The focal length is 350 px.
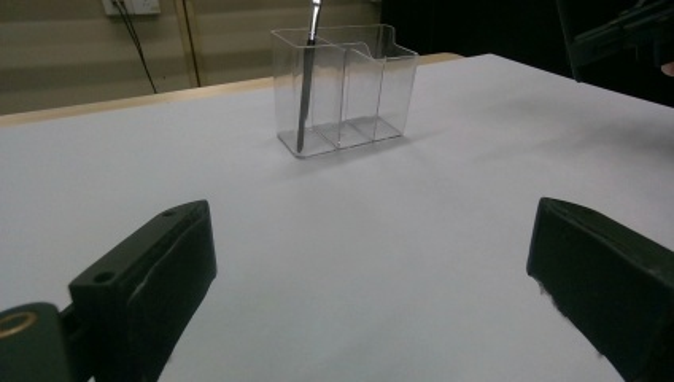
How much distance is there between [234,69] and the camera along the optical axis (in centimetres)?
152.8

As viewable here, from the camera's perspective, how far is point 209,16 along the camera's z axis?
53.52 inches

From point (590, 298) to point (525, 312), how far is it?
0.150 m

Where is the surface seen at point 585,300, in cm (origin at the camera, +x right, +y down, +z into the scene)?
(5.1, 2.2, 7.1)

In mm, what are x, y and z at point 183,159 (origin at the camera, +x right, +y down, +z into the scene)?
(-139, -28, 311)

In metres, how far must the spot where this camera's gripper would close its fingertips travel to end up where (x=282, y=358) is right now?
0.101

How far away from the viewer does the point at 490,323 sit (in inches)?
7.57

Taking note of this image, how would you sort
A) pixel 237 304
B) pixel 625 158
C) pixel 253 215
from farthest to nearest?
pixel 625 158 > pixel 253 215 > pixel 237 304

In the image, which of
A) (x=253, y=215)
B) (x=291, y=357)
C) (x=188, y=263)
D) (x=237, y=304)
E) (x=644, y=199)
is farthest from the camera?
(x=644, y=199)

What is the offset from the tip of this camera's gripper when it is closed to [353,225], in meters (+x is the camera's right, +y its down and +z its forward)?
(0.002, 0.018, 0.139)

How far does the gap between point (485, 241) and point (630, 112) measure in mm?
389

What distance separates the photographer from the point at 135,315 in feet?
0.191

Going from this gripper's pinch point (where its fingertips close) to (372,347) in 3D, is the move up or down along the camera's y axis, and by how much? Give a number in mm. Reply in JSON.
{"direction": "down", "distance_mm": 73}

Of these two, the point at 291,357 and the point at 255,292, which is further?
the point at 255,292

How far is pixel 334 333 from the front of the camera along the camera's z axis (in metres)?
0.183

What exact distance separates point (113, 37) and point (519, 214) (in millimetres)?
1417

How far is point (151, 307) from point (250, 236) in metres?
0.177

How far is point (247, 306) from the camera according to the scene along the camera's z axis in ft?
0.633

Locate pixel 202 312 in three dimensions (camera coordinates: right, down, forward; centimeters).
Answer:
(-7.4, 6.6, 18.8)

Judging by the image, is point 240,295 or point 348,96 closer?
point 240,295

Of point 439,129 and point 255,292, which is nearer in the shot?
point 255,292

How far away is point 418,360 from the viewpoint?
0.568ft

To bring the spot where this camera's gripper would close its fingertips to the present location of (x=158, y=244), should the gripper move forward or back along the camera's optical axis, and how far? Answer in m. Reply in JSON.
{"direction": "back", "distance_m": 0.046}

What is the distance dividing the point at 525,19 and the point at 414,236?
1.157 meters

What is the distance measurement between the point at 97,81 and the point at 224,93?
1.043 metres

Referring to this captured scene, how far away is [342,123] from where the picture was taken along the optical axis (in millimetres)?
320

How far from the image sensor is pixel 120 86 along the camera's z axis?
128.2 cm
